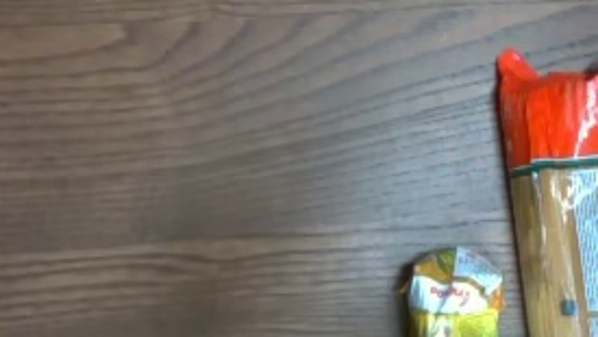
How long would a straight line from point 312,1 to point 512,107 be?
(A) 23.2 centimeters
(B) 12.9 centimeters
B
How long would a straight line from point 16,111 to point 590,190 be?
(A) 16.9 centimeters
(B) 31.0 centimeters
B
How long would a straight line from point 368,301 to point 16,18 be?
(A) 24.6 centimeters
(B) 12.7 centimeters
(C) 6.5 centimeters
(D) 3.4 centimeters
A
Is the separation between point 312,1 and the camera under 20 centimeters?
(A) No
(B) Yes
A
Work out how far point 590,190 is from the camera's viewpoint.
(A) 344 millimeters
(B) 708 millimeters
A
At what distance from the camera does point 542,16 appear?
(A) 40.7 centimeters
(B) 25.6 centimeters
A
